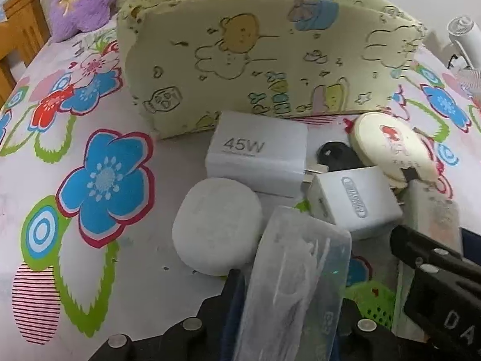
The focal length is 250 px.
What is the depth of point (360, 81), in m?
0.159
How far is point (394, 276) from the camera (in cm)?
14.5
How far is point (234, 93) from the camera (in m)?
0.142
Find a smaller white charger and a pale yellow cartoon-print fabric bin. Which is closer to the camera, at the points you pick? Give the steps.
Smaller white charger: pixel (356, 199), depth ≈ 13.6 cm
Pale yellow cartoon-print fabric bin: pixel (212, 37), depth ≈ 10.0 cm
Comparison: 10.0 < 13.6
Closer to the camera: pale yellow cartoon-print fabric bin
